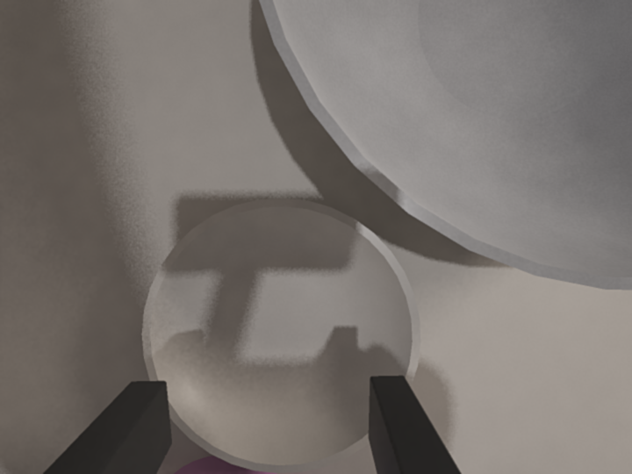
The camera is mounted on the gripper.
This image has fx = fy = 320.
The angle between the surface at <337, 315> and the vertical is 90°.
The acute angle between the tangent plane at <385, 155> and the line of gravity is 38°.
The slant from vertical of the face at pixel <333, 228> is 38°.
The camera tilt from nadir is 2°.
